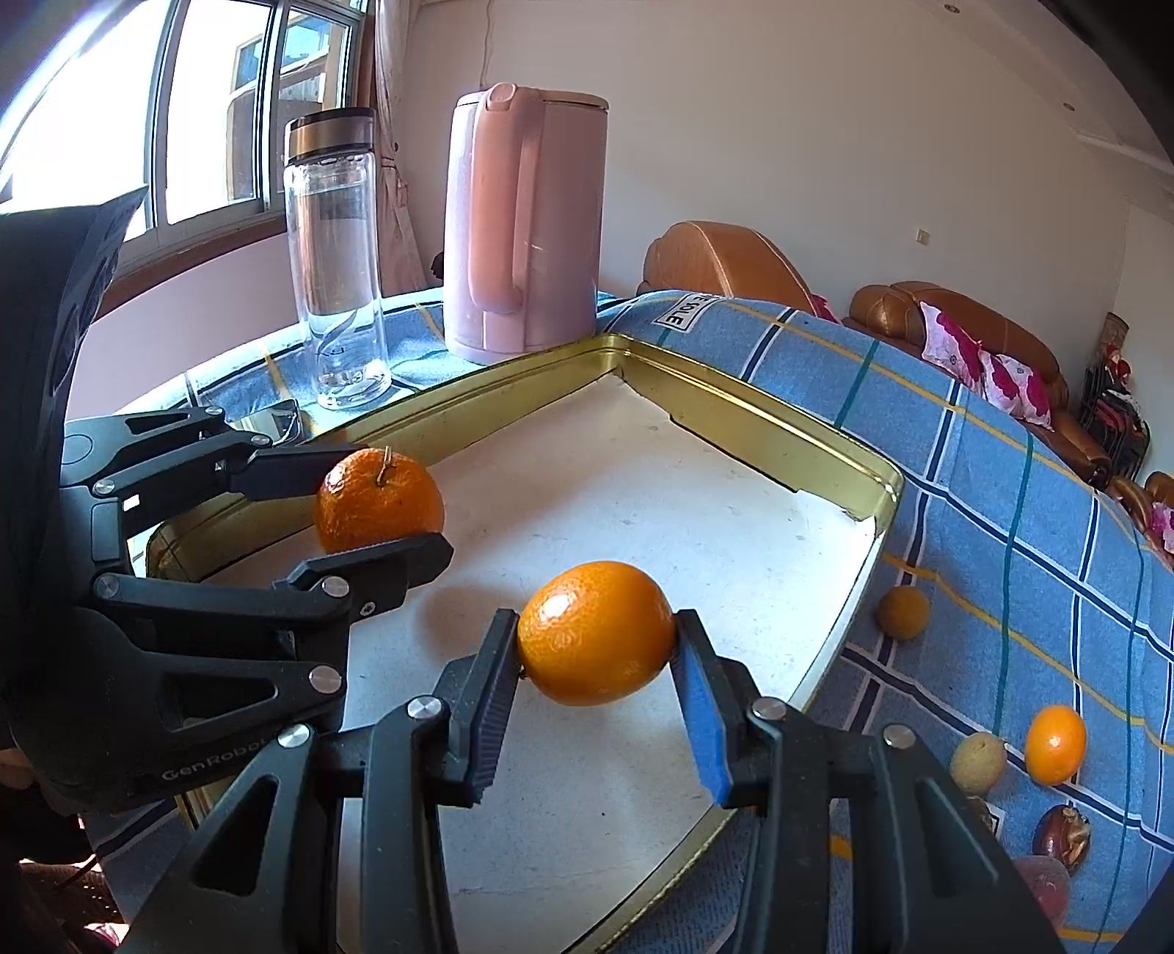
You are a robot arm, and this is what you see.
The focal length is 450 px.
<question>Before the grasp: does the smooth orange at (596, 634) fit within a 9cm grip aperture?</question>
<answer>Yes</answer>
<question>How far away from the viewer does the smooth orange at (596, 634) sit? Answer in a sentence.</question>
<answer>I'd say 9.8cm.</answer>
